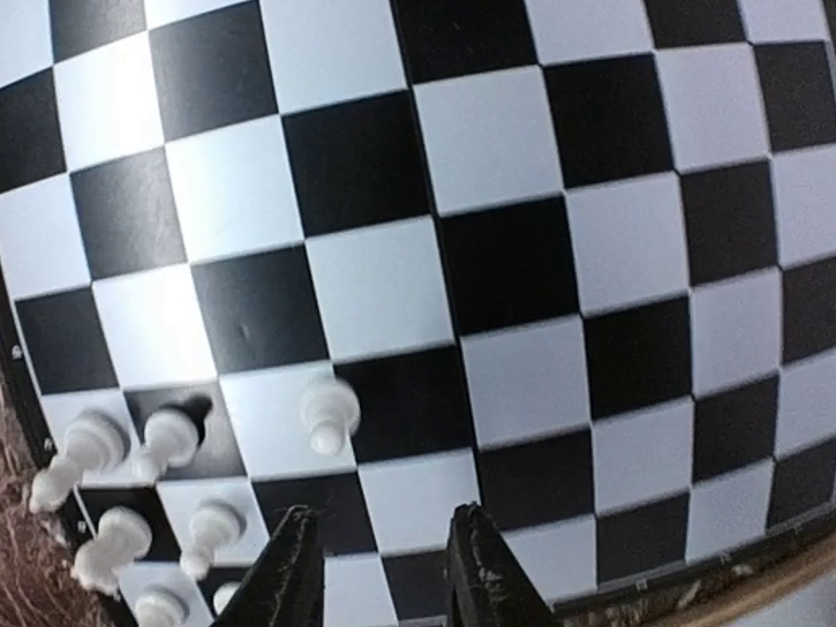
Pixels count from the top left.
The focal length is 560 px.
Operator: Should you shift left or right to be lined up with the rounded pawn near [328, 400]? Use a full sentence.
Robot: In the photo, the rounded pawn near [328, 400] is found to the left of the gripper.
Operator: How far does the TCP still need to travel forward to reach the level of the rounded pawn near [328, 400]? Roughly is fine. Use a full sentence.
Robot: Only counting the approach direction, the rounded pawn near [328, 400] is forward of the fingertip plane by 48 millimeters.
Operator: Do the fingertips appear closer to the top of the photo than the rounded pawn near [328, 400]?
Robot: No.
